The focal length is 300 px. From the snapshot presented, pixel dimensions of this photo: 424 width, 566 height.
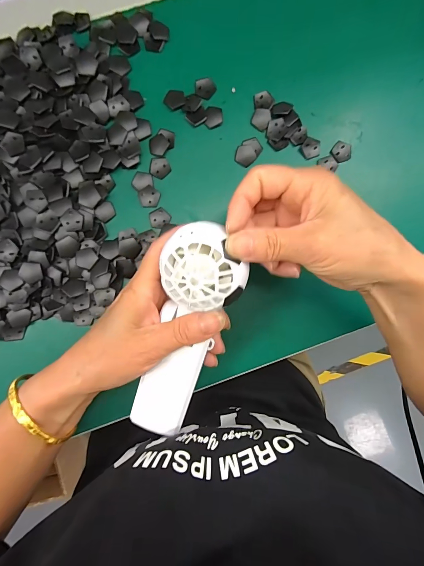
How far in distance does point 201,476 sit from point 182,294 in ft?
0.38

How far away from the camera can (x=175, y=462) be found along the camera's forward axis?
0.606 feet

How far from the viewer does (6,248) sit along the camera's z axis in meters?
0.26

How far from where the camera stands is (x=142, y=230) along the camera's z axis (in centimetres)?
27.2

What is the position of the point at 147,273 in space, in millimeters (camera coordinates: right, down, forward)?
(-47, -7, 219)

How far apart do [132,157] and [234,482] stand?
263 millimetres

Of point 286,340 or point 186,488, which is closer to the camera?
point 186,488

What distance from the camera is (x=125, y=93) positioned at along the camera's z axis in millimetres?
266

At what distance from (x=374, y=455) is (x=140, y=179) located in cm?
118.7

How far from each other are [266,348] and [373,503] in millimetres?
147

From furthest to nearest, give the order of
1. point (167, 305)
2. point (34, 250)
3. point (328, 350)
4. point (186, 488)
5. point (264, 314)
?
point (328, 350) → point (264, 314) → point (34, 250) → point (167, 305) → point (186, 488)

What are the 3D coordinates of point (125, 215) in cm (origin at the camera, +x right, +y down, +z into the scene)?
(-7.8, -6.1, 27.2)

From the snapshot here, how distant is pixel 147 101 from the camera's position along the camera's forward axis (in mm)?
270

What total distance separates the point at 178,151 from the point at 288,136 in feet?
0.33

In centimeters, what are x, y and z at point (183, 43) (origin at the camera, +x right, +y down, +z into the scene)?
(-2.6, -21.8, 27.2)

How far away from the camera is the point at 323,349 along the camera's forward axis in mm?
1059

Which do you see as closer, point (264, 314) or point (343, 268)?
point (343, 268)

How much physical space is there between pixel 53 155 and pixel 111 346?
0.17m

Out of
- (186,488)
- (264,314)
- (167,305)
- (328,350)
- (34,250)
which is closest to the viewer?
(186,488)

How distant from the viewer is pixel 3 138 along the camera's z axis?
24.0cm

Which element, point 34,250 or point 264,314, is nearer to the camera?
point 34,250

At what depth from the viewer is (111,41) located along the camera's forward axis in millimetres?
267

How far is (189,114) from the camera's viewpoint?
0.891ft
